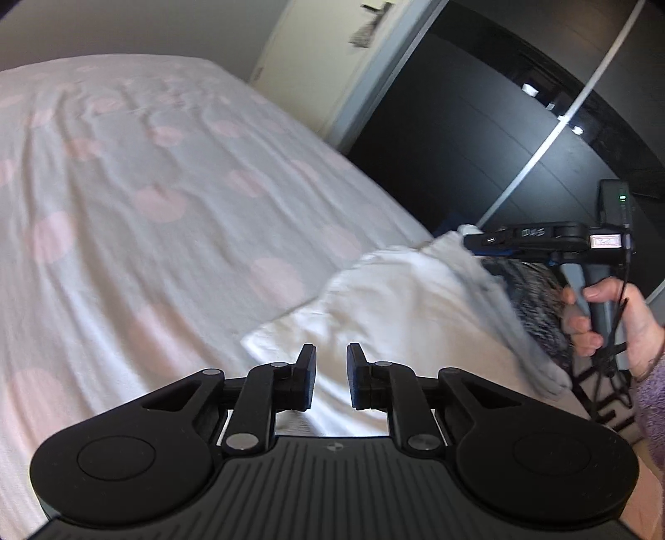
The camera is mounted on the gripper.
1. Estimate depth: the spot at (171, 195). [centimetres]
33 centimeters
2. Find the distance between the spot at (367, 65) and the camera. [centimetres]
142 centimeters
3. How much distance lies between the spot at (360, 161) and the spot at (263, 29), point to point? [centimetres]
118 centimeters
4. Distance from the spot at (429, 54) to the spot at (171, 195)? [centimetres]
157 centimeters
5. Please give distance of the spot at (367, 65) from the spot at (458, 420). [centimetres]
181 centimeters
